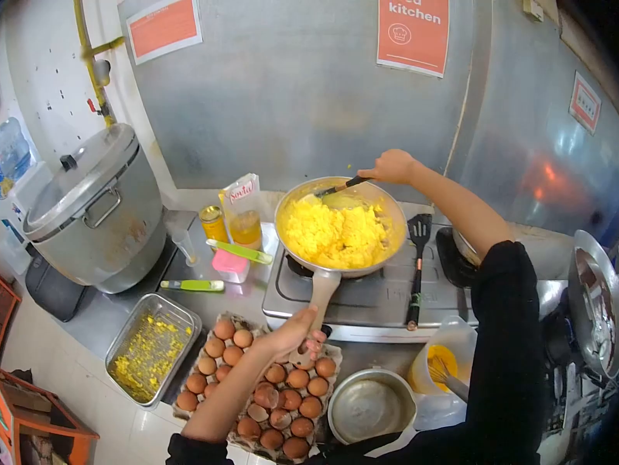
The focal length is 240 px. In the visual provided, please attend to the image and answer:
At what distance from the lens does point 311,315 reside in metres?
0.352

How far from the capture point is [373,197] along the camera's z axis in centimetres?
65.0

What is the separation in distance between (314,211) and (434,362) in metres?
0.484

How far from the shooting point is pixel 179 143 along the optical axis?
798 mm

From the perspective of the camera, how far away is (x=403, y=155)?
41.0 cm

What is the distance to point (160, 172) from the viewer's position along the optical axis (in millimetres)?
894

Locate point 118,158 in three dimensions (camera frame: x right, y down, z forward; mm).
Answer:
(-448, -184, 409)

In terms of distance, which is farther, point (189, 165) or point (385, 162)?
point (189, 165)

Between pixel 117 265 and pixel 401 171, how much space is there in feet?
2.361

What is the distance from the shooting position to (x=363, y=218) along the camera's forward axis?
0.598m

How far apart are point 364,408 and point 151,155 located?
1.174 metres

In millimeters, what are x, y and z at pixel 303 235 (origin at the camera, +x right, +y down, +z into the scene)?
(-13, 6, 559)

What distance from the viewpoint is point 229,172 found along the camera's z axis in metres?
0.892

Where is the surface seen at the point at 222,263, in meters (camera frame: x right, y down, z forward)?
(-0.239, 0.084, 0.622)

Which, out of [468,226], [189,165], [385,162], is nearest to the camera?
[468,226]

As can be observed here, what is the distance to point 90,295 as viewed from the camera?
0.557 meters

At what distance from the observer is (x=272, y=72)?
23.80 inches

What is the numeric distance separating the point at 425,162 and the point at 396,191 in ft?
0.711

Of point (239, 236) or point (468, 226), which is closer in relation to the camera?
point (468, 226)

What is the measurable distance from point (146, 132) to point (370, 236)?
93.8 cm

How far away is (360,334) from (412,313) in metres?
0.127

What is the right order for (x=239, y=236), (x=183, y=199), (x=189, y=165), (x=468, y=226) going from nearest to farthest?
(x=468, y=226), (x=239, y=236), (x=189, y=165), (x=183, y=199)

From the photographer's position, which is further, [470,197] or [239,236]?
[239,236]
